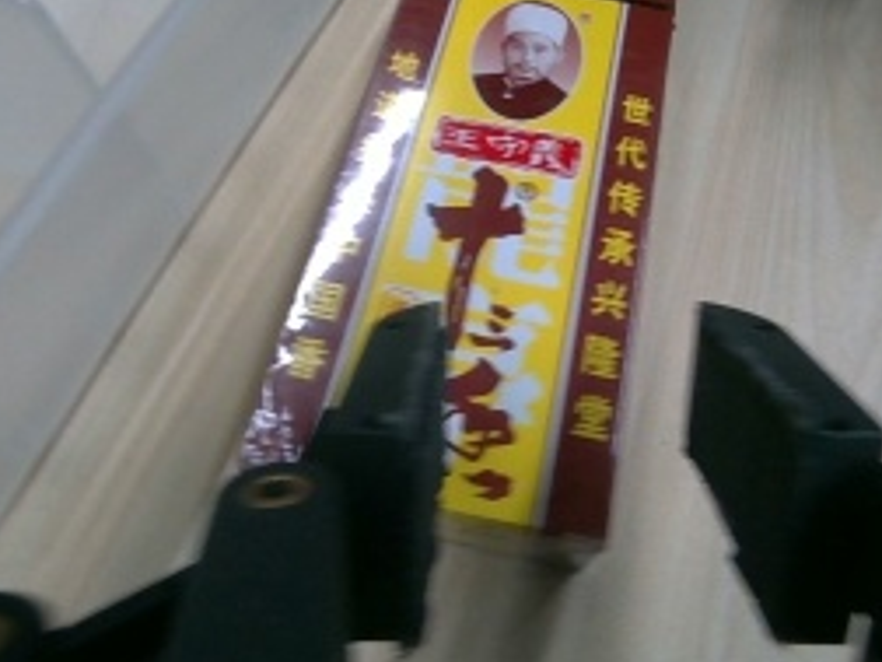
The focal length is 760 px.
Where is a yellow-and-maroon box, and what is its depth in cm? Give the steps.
Position in the image: (484, 222)
Edges: (327, 215), (634, 270)
Apparent size = √((634 - 327)² + (270 - 215)²) = 312 px
Real size ≈ 5.9 cm
Distance from the camera = focal length × real size / apparent size = 760 × 5.9 / 312 = 14.4 cm
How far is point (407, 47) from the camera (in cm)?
16.2
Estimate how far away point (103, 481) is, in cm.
13.7
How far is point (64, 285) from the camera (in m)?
0.12
